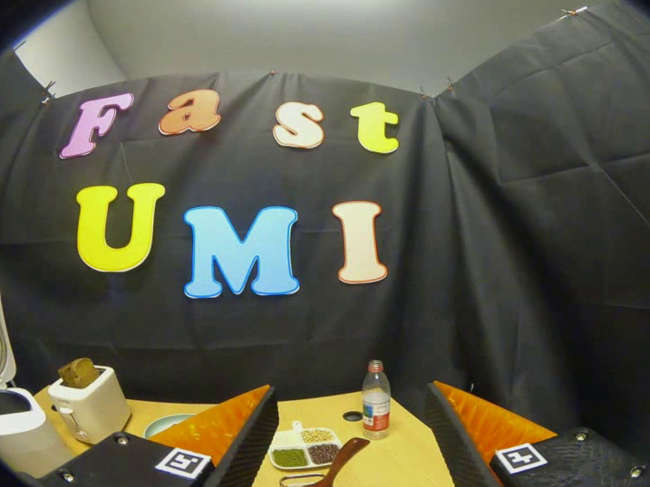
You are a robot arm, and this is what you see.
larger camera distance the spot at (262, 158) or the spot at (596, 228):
the spot at (262, 158)
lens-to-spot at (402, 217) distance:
99.4 cm
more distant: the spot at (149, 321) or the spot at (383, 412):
the spot at (149, 321)
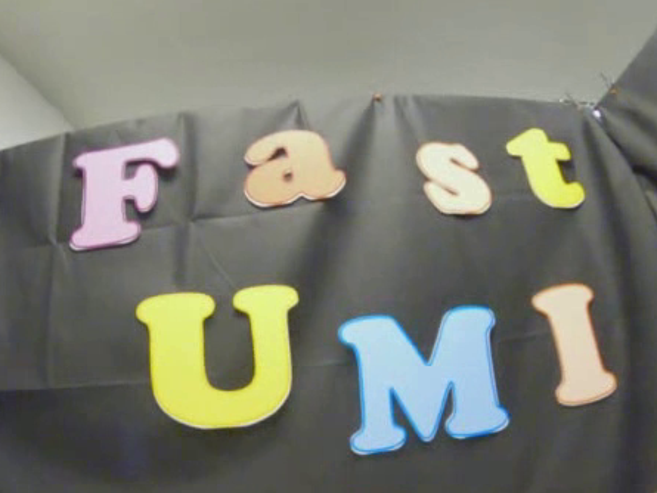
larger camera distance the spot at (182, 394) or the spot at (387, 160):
the spot at (387, 160)
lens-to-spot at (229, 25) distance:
248.6 cm
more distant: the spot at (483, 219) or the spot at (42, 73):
the spot at (42, 73)
